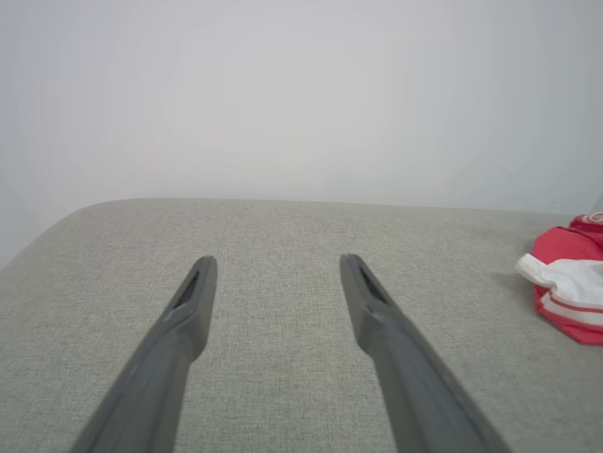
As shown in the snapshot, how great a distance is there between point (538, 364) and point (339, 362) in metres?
0.152

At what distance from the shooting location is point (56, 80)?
1.541 feet

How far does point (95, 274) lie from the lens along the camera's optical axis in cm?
30.5

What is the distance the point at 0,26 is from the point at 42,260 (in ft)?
1.325

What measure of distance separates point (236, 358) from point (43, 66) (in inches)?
22.08

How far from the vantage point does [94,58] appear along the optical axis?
1.509 ft

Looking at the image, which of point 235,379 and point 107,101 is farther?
point 107,101

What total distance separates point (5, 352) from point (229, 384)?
0.601 feet

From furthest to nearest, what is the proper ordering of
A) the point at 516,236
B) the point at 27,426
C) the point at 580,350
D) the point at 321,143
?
the point at 321,143
the point at 516,236
the point at 580,350
the point at 27,426

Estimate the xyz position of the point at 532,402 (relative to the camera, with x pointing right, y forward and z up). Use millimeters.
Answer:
(158, 221, -121)

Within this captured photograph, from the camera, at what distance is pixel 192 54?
1.540 feet

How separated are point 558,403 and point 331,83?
47.6 cm

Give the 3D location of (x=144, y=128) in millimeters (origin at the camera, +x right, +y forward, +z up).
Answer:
(-275, 521, 172)

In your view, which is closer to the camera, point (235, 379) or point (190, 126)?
point (235, 379)

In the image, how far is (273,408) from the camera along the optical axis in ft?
0.675

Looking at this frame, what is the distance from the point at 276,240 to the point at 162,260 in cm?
12.7

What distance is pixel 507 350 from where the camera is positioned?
0.831 ft

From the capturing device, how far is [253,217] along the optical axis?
16.35 inches

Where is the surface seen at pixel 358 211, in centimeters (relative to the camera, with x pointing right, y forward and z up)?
(7.9, 45.1, 2.2)

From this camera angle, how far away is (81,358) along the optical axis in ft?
0.735

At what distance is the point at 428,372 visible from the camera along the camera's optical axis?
67 mm

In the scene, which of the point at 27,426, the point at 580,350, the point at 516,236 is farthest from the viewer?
the point at 516,236
